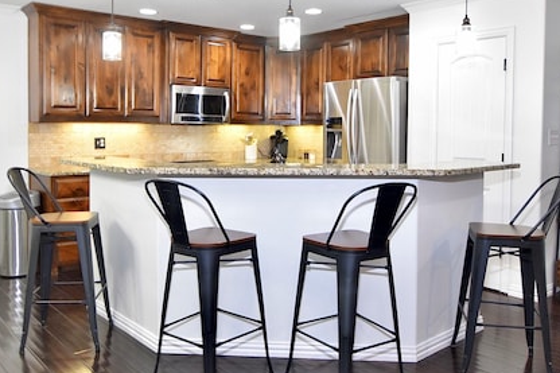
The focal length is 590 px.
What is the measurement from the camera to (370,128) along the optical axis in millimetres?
5331

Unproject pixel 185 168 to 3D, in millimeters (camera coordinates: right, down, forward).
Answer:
(-464, -85, 2894)

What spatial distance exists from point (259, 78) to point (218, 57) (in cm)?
57

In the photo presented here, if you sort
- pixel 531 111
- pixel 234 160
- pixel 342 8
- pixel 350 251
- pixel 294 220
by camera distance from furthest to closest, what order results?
pixel 234 160
pixel 342 8
pixel 531 111
pixel 294 220
pixel 350 251

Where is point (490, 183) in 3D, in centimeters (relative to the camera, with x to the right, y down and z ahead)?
(162, -2, 450)

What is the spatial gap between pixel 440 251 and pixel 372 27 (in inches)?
117

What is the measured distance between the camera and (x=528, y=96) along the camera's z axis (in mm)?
4256

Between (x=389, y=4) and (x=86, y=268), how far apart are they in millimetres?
3308

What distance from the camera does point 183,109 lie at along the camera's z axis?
5881 mm

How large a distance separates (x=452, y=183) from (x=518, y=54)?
1.65m

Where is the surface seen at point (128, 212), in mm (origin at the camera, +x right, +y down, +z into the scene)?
(-873, 148, 3415)

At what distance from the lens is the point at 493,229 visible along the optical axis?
3026 mm

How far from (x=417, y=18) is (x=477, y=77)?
797 millimetres

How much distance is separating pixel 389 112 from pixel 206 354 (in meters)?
3.22

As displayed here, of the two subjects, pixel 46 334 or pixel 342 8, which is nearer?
pixel 46 334

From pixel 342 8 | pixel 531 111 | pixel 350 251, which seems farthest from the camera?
pixel 342 8

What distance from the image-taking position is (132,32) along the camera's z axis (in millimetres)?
5582

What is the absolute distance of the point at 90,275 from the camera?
10.4ft

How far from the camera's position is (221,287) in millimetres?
3103

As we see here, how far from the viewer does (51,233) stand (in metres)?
3.35

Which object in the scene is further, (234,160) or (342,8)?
(234,160)

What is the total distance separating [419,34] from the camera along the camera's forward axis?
497 centimetres

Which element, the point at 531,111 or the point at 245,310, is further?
the point at 531,111
